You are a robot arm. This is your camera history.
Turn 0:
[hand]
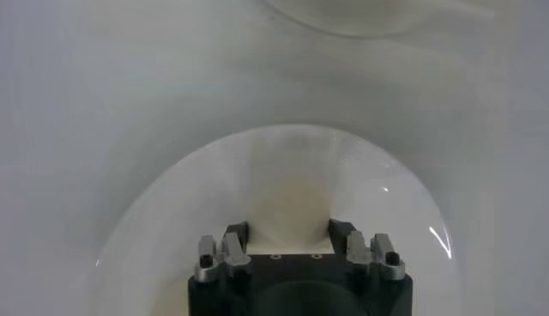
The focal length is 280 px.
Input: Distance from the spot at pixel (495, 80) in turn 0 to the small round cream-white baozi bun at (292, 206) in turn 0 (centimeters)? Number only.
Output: 25.7
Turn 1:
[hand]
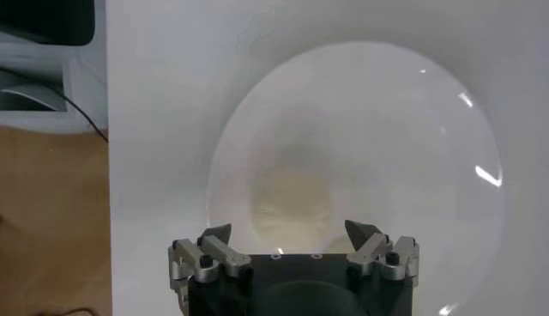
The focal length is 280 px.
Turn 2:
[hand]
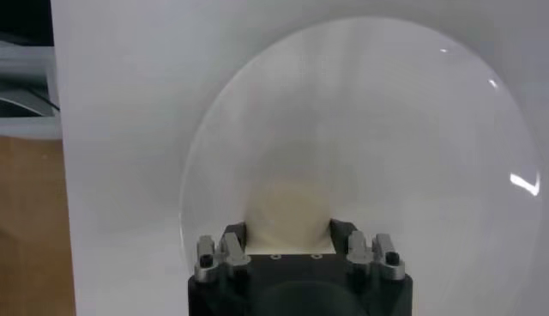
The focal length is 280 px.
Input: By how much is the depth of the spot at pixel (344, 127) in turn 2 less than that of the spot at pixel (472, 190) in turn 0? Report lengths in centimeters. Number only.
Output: 4.4
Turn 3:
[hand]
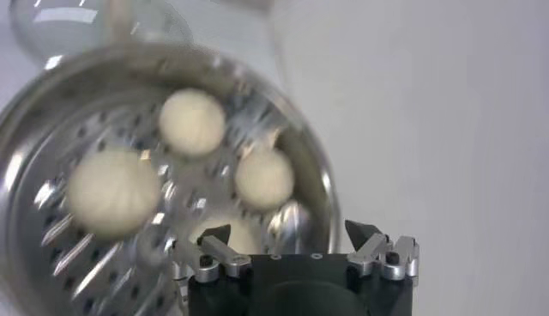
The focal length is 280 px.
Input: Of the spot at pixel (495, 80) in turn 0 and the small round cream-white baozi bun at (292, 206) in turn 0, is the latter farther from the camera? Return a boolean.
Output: false
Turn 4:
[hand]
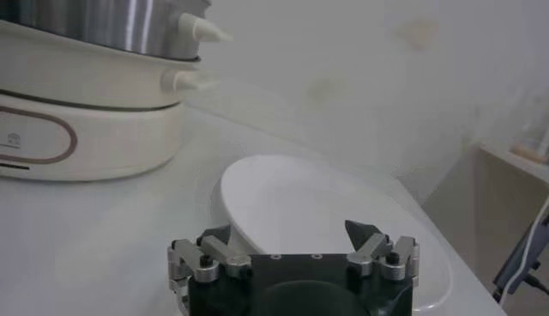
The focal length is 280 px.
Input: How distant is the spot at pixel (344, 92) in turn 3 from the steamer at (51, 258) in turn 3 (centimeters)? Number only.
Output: 52.6
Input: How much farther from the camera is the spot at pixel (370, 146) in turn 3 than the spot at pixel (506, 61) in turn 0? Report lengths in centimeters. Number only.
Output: 23.3
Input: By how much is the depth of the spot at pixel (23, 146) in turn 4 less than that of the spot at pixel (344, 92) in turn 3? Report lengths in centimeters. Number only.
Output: 31.9
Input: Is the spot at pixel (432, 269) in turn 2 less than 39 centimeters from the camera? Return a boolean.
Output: true
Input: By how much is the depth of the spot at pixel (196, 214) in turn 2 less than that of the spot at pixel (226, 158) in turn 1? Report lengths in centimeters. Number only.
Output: 4.3
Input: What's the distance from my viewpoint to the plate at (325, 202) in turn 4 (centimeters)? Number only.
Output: 45.5
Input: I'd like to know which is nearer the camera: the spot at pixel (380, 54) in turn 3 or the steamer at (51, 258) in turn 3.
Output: steamer at (51, 258) in turn 3
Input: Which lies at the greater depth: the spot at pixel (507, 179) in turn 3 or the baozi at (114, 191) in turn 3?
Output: spot at pixel (507, 179) in turn 3
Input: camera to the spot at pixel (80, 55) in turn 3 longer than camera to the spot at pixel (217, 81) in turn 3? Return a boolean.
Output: false
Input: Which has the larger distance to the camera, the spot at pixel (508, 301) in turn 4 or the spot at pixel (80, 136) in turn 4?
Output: spot at pixel (508, 301) in turn 4
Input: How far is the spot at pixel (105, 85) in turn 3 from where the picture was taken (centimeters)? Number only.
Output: 28.2
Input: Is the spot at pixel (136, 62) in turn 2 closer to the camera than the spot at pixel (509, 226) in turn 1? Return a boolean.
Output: true
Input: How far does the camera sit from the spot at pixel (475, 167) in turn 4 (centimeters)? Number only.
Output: 71.7
